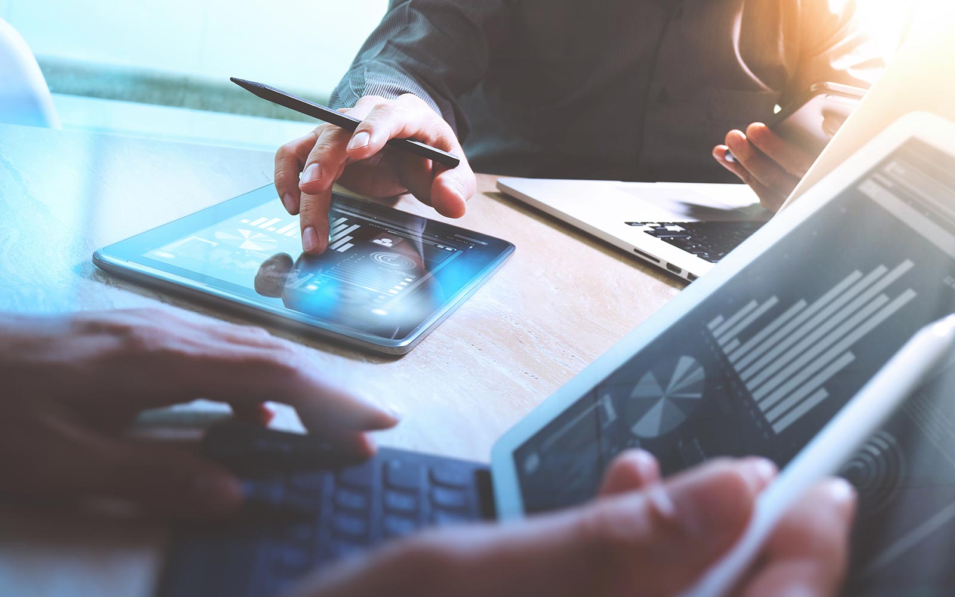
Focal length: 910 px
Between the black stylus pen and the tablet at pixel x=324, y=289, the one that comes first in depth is the tablet.
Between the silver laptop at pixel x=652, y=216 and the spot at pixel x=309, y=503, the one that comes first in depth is the spot at pixel x=309, y=503.
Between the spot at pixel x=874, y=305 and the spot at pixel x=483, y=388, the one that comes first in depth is the spot at pixel x=874, y=305.
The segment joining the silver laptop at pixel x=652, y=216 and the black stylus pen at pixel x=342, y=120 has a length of 24 cm.
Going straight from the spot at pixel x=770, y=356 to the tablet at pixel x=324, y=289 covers 23 cm.
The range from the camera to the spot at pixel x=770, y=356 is 35 cm.
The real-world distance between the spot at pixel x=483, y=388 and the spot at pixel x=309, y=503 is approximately 12 cm.
